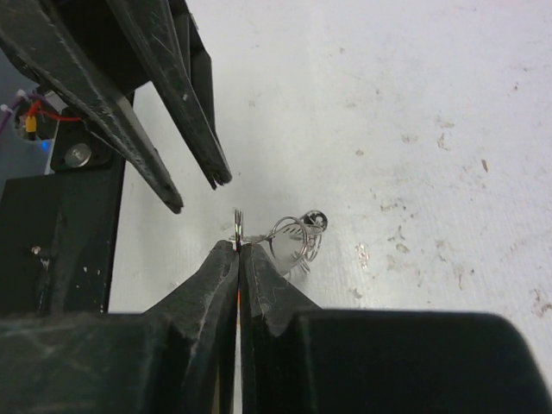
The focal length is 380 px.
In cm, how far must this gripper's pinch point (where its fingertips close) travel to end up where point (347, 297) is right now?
18.6

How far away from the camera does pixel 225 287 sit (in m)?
0.093

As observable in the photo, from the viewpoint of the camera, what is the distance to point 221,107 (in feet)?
1.335

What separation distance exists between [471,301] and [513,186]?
0.369 feet

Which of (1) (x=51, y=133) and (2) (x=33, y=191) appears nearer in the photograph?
(2) (x=33, y=191)

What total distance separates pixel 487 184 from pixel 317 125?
0.532 ft

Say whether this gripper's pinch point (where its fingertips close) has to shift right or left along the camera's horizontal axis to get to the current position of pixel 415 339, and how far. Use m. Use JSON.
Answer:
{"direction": "right", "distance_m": 0.027}

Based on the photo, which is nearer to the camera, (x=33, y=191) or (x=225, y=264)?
(x=225, y=264)

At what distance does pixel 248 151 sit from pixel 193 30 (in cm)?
21.2

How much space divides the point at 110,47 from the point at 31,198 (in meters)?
0.294

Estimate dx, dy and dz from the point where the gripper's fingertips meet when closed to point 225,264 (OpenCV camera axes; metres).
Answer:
(-0.001, 0.000, -0.032)

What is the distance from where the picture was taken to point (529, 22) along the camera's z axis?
0.417 meters

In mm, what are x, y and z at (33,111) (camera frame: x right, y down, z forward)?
(-274, -108, 399)

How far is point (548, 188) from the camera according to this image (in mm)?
336

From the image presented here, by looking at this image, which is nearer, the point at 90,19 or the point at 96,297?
the point at 90,19

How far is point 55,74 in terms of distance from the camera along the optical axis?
0.382 feet

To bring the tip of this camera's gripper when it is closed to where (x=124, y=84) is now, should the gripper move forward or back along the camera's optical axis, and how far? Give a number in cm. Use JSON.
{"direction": "forward", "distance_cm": 2.4}

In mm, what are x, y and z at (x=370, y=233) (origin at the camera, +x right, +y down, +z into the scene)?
(81, 23, 332)

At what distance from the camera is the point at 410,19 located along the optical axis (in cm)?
43.5

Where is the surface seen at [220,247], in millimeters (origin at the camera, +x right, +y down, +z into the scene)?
(-21, 15, 138)

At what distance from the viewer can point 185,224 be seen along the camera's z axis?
351 mm

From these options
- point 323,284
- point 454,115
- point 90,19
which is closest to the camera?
point 90,19

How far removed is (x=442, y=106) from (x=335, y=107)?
0.103 m

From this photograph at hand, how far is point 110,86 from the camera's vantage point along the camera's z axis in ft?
0.449

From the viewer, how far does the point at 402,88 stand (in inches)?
15.53

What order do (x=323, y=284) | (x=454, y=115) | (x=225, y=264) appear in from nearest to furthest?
(x=225, y=264) → (x=323, y=284) → (x=454, y=115)

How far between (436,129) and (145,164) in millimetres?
319
